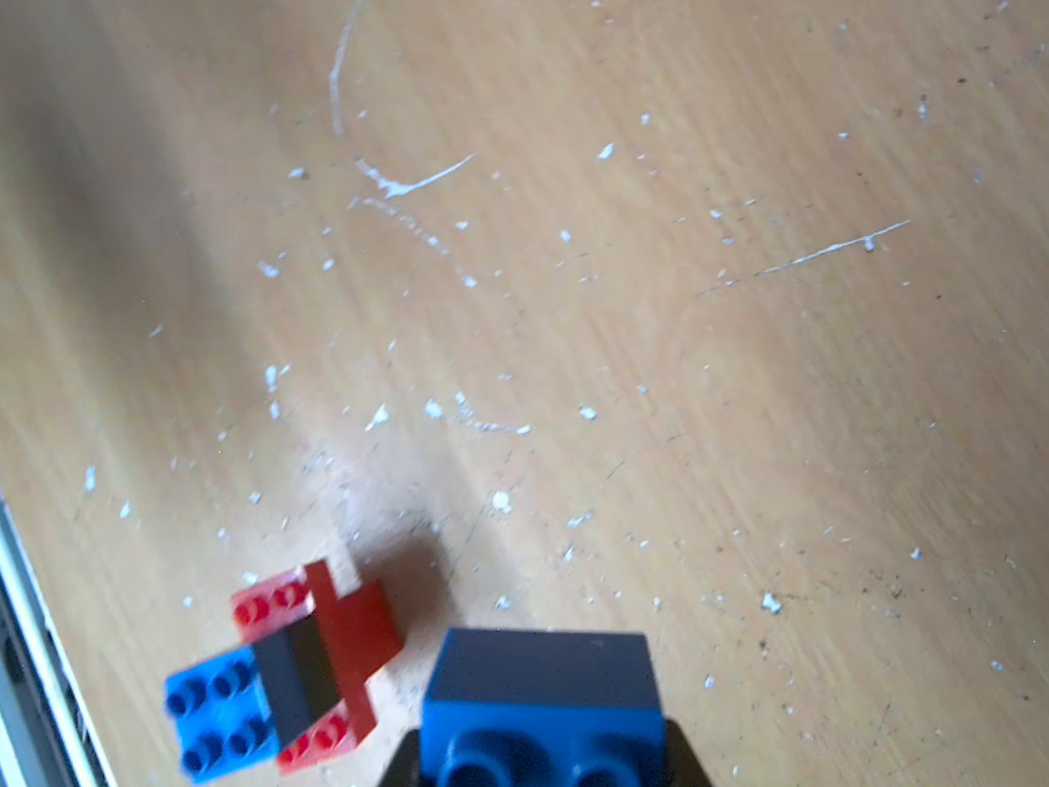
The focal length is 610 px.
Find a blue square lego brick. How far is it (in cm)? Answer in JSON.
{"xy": [215, 698], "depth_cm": 18.3}
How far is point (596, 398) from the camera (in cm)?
26.2
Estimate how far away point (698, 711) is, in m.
0.249
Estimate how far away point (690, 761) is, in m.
0.078
